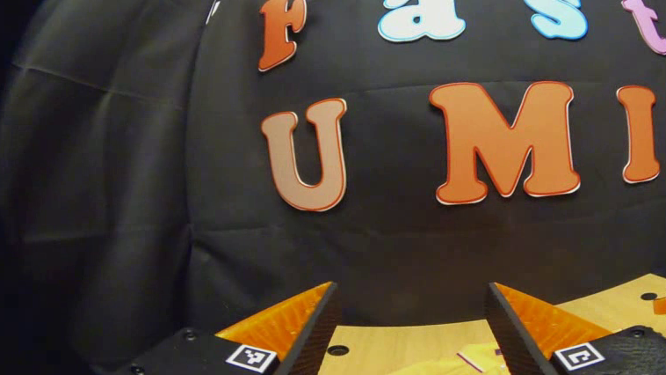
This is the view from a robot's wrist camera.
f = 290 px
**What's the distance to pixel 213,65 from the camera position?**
Approximately 0.822 metres.

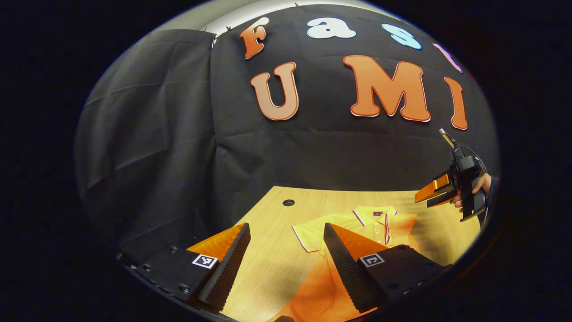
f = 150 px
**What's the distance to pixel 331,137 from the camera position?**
Approximately 0.576 metres.

